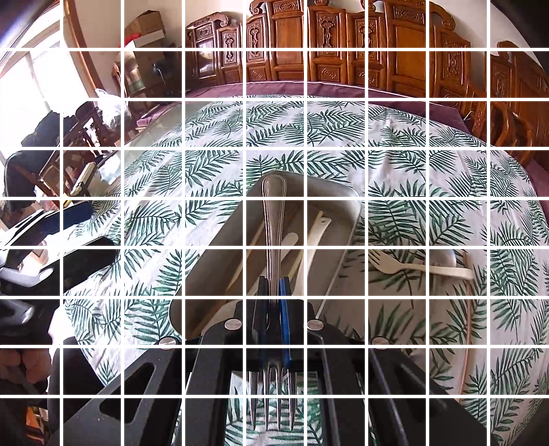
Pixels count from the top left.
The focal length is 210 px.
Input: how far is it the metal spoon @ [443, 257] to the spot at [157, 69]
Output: I'd say 75.4 inches.
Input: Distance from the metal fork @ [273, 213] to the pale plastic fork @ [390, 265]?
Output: About 5.9 inches.
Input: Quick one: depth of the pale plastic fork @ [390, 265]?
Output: 8.2 inches, roughly.
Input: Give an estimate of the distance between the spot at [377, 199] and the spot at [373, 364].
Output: Approximately 9.9 inches.
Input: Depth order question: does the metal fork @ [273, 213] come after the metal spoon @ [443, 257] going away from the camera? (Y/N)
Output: N.
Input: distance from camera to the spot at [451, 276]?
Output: I'd estimate 7.1 inches.
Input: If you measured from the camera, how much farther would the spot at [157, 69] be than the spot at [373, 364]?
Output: Looks like 40.6 inches.
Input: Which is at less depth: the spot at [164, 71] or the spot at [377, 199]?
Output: The spot at [377, 199], by the look of it.
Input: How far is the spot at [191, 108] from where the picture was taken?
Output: Estimated at 26.4 inches.
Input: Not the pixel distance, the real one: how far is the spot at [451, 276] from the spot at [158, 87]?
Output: Close to 77.5 inches.
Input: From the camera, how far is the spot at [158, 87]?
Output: 48.1 inches, roughly.
